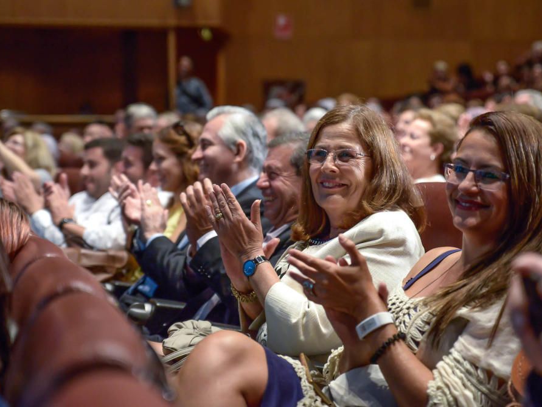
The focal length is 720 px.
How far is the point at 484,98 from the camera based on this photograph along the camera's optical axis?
29.5ft

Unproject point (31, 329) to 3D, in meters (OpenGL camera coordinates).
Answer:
(-0.27, -0.14, -0.81)

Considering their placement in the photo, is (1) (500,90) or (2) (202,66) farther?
(2) (202,66)

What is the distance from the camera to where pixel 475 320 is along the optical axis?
55.7 inches

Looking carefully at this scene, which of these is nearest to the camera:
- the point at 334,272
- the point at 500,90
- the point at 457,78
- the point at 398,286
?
the point at 334,272

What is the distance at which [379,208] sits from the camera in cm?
196

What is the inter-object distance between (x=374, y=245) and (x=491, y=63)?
1075cm

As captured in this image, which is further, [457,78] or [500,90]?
[457,78]

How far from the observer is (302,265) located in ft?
4.67

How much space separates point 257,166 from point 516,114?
160 cm

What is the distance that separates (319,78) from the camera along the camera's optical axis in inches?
437

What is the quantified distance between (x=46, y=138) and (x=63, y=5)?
318 centimetres

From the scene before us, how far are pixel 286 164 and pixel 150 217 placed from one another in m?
0.64

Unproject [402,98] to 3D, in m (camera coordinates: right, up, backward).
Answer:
(1.83, 1.46, -10.00)

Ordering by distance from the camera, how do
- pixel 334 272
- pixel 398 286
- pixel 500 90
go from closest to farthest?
pixel 334 272 < pixel 398 286 < pixel 500 90

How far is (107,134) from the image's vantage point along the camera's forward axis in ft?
21.9

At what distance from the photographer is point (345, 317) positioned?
148 cm

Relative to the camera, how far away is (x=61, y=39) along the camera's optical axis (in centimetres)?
1072

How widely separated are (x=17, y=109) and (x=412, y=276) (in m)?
9.85

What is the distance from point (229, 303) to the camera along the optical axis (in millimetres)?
2309

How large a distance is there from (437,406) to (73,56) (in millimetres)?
10311

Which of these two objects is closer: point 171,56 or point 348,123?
point 348,123

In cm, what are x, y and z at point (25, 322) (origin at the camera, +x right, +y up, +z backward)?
(-29, -14, -85)
